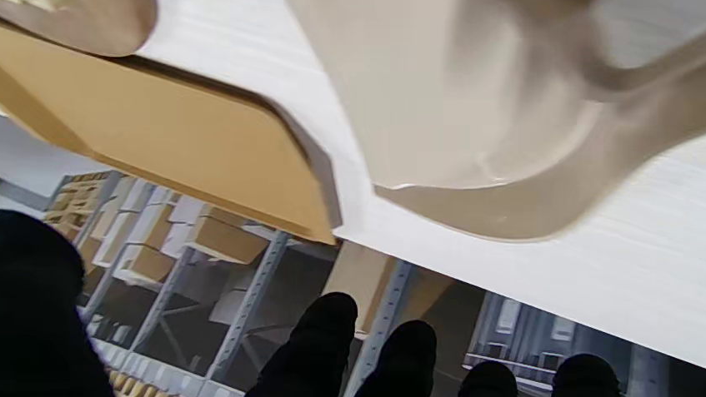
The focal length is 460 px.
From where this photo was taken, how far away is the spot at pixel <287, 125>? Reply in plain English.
37.2 cm, roughly.
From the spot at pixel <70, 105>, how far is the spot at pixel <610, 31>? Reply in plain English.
I get 49.2 cm.
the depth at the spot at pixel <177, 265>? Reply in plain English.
89.4 cm, roughly.
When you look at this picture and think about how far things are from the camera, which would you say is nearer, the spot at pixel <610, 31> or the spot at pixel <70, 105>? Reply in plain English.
The nearer one is the spot at pixel <610, 31>.
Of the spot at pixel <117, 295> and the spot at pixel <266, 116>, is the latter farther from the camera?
no
